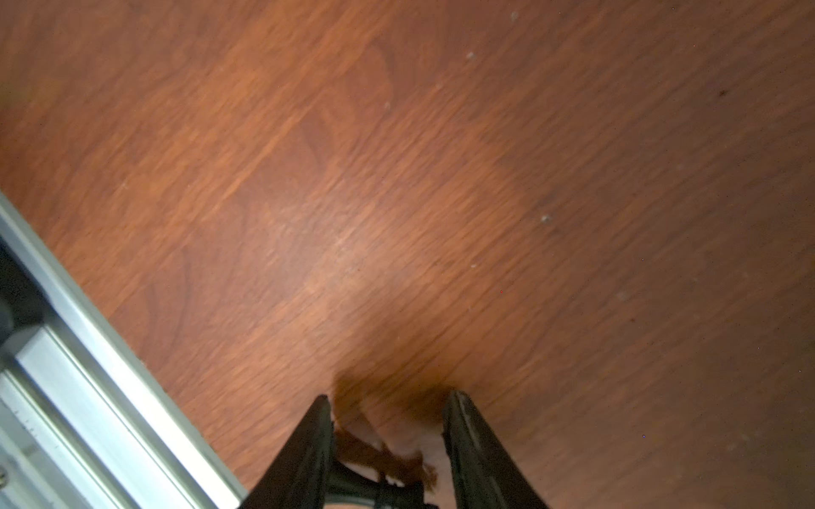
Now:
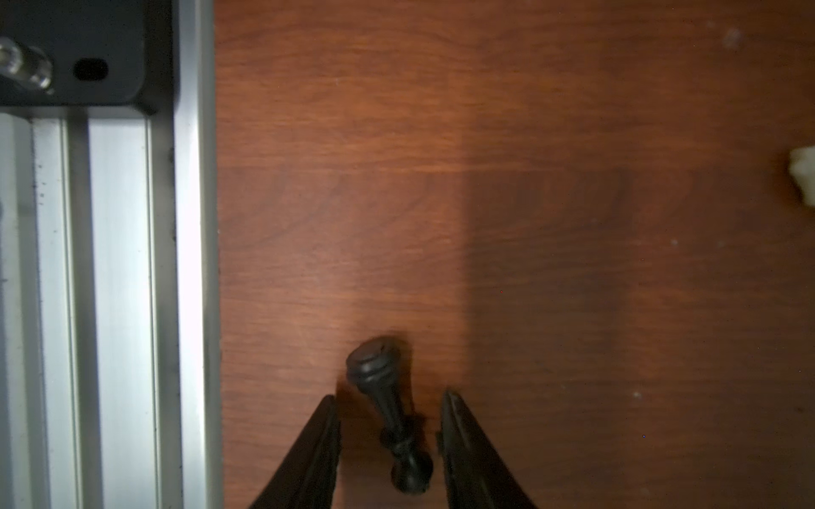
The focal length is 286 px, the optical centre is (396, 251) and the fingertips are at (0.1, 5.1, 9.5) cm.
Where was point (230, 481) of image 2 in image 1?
out of view
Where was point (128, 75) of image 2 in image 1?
out of view
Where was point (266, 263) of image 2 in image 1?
[187, 359]
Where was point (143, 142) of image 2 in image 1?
[54, 343]
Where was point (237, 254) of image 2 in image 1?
[166, 368]
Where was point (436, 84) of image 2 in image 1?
[185, 120]
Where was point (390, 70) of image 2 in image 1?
[149, 141]
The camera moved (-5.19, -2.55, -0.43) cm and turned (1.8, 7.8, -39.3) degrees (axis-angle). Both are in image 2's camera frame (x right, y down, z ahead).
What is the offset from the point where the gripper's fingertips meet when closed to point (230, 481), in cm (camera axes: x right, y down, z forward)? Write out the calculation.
In image 1: out of view, so can't triangulate
Estimated depth ≈ 10.1 cm
Right of the camera ≈ -5.9 cm
Down from the camera ≈ 7.6 cm
From the fingertips = (right, down, depth) - fingertips = (-5.9, 7.6, 10.1) - (0.1, 5.1, 9.5) = (-6.0, 2.5, 0.6) cm
Between the fingers? no
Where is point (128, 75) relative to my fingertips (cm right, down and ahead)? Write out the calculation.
In image 1: out of view, so can't triangulate
Estimated depth ≈ 8.5 cm
Right of the camera ≈ -8.0 cm
Down from the camera ≈ -4.9 cm
From the fingertips = (right, down, depth) - fingertips = (-8.0, -4.9, 8.5) - (0.1, 5.1, 9.5) = (-8.1, -10.0, -1.0) cm
Between the fingers? no
